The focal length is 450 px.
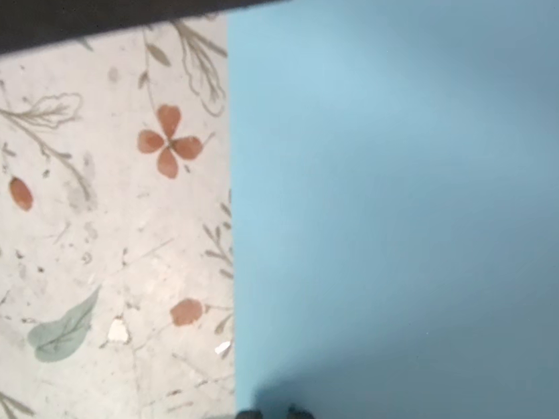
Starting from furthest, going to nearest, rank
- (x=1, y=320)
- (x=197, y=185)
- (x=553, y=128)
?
(x=1, y=320) > (x=197, y=185) > (x=553, y=128)

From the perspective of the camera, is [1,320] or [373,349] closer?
[373,349]

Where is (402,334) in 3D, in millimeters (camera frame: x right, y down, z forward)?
(24, 23, 90)

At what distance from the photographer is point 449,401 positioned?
90mm

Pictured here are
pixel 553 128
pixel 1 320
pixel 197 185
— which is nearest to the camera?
pixel 553 128

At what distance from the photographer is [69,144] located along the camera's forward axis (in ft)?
0.341

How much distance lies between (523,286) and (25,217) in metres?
0.111

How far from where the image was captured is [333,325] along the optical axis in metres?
0.094

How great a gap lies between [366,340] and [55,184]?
79mm

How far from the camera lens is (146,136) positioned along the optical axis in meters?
0.099

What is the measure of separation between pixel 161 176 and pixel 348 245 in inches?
1.70

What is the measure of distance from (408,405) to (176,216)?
2.39 inches

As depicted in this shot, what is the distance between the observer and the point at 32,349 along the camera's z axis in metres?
0.116

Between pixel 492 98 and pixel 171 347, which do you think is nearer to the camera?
pixel 492 98

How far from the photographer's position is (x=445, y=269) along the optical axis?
8.5 centimetres

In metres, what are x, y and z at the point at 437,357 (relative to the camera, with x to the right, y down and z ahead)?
(0.031, 0.027, 0.089)

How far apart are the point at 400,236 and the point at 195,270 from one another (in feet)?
0.148

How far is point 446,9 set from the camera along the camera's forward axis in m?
0.075

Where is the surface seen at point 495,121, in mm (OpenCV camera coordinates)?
(37, -14, 77)

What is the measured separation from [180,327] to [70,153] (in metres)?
0.046

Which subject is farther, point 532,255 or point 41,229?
point 41,229

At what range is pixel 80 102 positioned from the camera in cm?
10.1

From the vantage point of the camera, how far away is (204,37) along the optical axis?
9.2 centimetres
